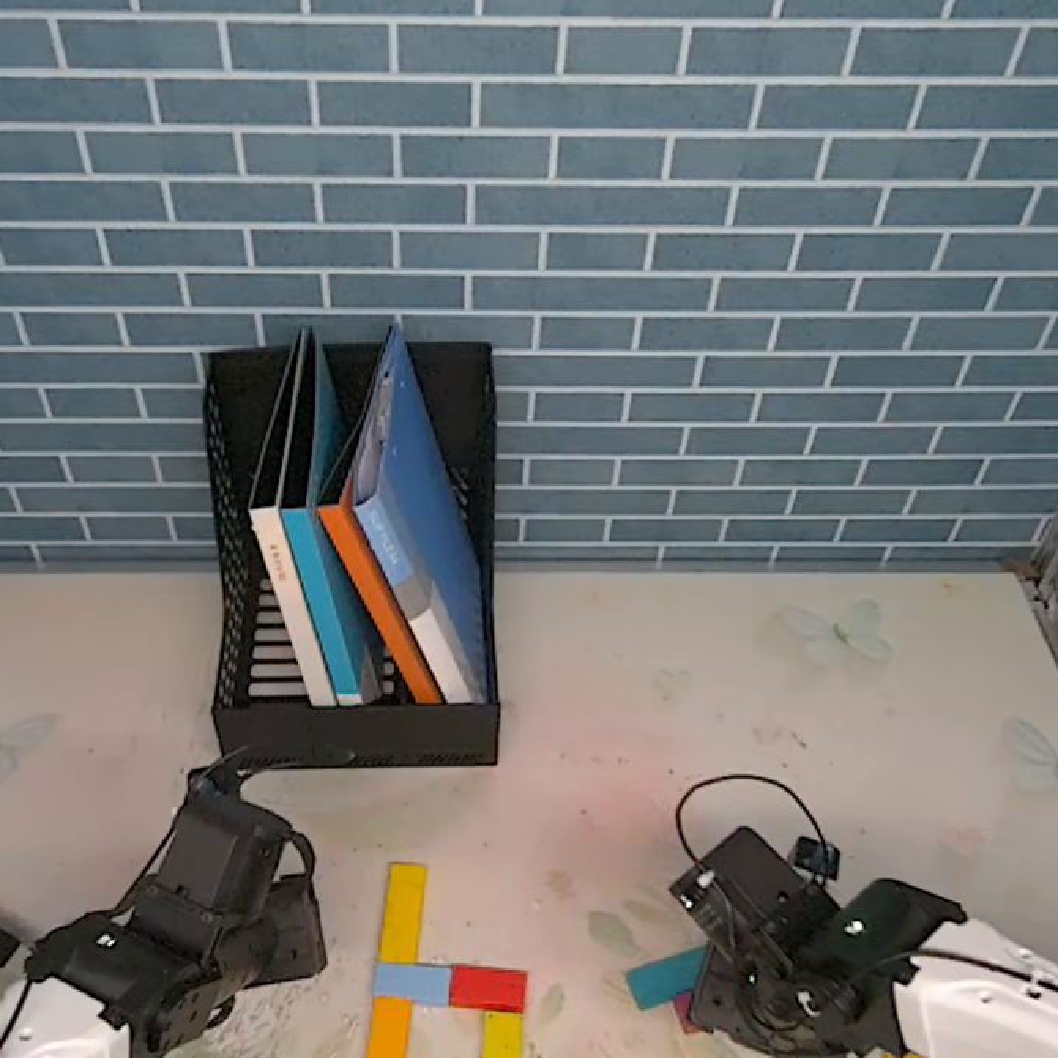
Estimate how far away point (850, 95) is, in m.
0.891
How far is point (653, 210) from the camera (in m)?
0.963
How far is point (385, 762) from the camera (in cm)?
107.6
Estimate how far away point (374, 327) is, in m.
1.039
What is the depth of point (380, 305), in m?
1.037
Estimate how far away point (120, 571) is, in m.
1.258
